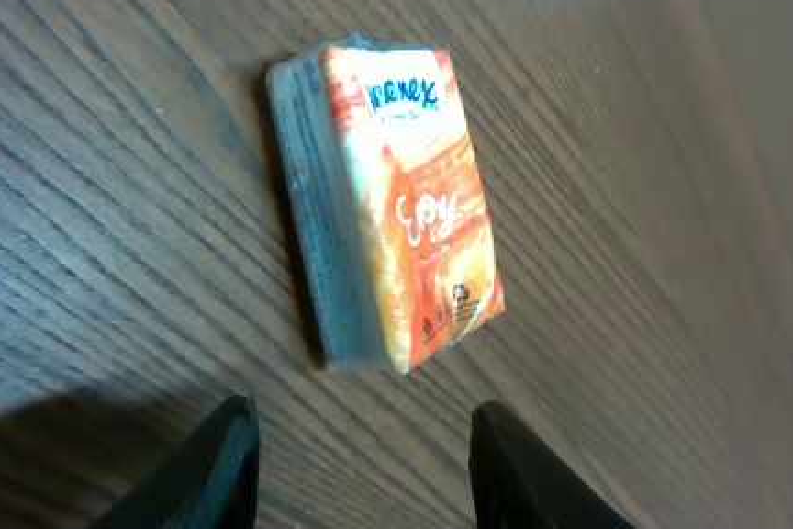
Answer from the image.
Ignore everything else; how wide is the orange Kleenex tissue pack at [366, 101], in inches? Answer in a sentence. The physical width of the orange Kleenex tissue pack at [366, 101] comes out to 1.9in.
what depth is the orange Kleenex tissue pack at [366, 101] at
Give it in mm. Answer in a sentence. The depth of the orange Kleenex tissue pack at [366, 101] is 130mm.
